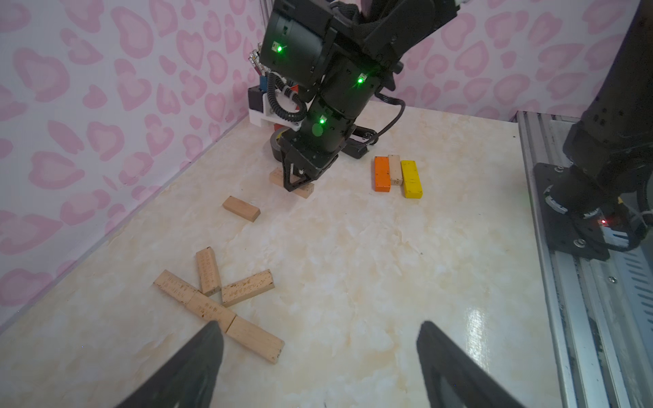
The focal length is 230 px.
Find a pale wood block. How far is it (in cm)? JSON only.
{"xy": [259, 282], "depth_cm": 34.4}
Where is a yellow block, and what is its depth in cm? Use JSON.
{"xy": [409, 167], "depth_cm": 47.2}
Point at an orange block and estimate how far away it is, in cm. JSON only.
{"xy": [382, 165], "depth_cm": 48.1}
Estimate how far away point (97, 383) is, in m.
0.290
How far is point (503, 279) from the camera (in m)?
0.335
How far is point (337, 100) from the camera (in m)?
0.234
